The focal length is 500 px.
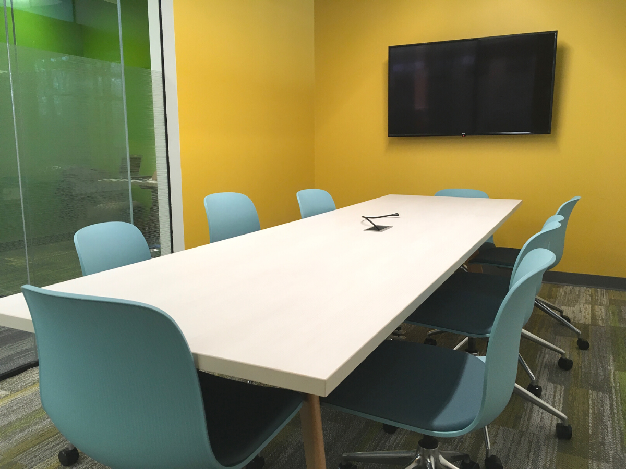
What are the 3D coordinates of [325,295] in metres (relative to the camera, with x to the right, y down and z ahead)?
(0.04, 0.18, 1.48)

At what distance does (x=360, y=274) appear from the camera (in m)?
1.71

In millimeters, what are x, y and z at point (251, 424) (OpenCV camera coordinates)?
(-164, 506, 1318)

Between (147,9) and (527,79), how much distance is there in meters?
3.30

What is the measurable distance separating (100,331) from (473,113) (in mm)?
4527

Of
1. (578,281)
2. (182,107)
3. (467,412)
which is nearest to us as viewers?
(467,412)

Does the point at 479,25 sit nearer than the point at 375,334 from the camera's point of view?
No

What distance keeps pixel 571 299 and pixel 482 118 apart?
1862 millimetres

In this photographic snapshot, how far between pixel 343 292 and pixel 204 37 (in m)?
3.26

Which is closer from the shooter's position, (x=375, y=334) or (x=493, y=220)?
(x=375, y=334)

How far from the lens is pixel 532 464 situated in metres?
1.97

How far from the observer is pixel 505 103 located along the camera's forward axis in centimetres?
467

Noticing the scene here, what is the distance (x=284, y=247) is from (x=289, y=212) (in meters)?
3.32

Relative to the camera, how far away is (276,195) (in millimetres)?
5191

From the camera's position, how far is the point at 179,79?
3.83 m

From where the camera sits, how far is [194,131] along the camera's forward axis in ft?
13.2

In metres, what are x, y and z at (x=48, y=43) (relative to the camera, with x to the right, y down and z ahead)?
(-1.49, -1.08, 2.80)

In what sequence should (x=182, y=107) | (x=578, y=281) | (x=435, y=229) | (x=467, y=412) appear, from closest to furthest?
(x=467, y=412) < (x=435, y=229) < (x=182, y=107) < (x=578, y=281)

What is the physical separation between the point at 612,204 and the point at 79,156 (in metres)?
4.35

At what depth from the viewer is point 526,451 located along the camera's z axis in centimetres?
205

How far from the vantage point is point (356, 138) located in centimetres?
551

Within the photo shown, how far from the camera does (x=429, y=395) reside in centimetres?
146

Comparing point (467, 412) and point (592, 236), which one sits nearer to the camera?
point (467, 412)
